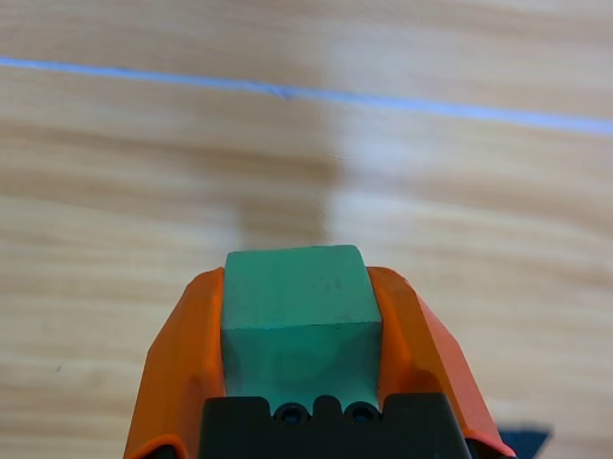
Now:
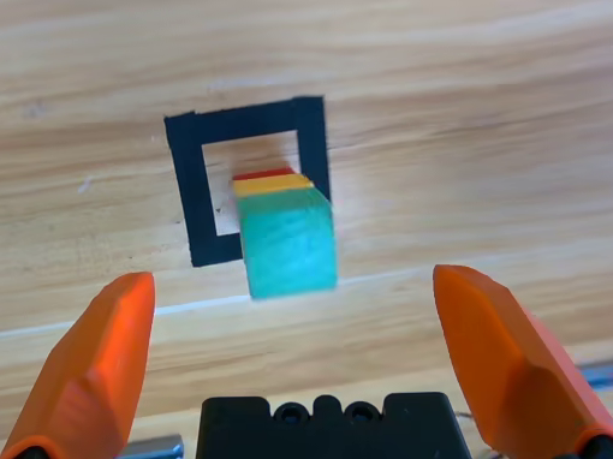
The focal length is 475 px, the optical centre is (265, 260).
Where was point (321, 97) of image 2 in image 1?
[549, 430]
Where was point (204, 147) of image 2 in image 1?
hidden
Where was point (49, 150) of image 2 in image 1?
hidden
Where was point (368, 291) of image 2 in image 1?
out of view
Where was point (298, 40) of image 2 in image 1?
[558, 381]
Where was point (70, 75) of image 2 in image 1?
hidden
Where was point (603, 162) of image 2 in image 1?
out of view
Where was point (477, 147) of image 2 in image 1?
out of view
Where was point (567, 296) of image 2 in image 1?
out of view
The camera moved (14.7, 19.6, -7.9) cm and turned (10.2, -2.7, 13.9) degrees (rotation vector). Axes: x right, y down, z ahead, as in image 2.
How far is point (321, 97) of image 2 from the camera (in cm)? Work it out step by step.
Match in image 1: (549, 430)
Lens distortion: small
With the camera's turn undone = (549, 430) rotated by (-10.2, 2.7, -13.9) degrees = (650, 452)
Shift in y = 452 - 97 = 355 px
Pixels from centre = 452 - 260 = 192 px
Depth = (focal length * move down - pixels from centre * move ahead) / shift = (475 * 19.6 - 192 * (-7.9)) / 355 = (9310 - (-1516.8)) / 355 = 10826.8 / 355 = 30.5 cm
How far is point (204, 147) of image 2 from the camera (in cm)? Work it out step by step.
Match in image 1: hidden, so can't triangulate
Depth by eye ~ 30.6 cm
